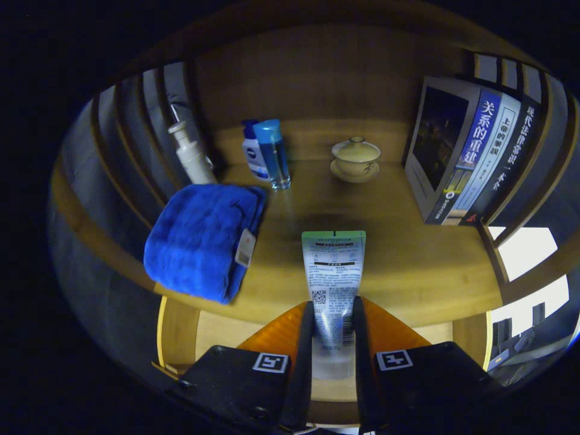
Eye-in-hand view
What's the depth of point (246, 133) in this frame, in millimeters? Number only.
317
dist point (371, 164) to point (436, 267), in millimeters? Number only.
216
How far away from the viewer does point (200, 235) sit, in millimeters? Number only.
247
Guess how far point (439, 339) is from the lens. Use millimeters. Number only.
213
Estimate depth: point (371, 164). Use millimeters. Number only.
302
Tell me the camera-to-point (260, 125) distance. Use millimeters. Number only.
263
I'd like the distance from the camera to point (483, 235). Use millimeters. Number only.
201
